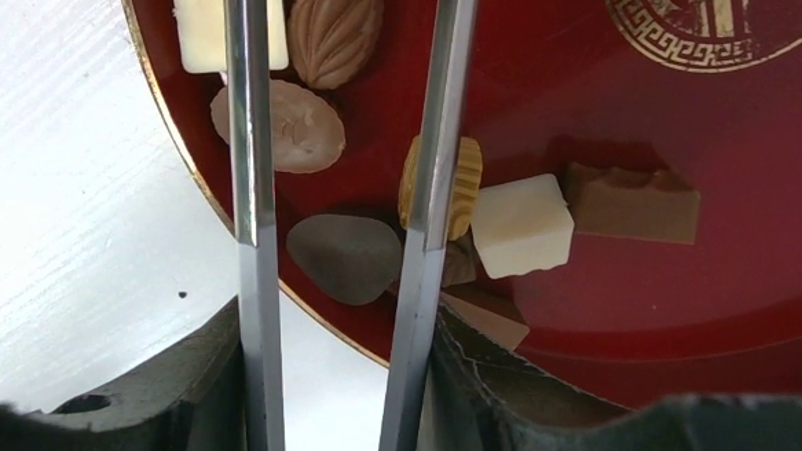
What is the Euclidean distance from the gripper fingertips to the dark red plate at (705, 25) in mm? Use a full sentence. Measured at the fingertips, my distance to the dark red plate is 120 mm.
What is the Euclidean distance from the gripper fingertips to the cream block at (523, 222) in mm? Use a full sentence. Measured at the fingertips, my distance to the cream block at (523, 222) is 57 mm.
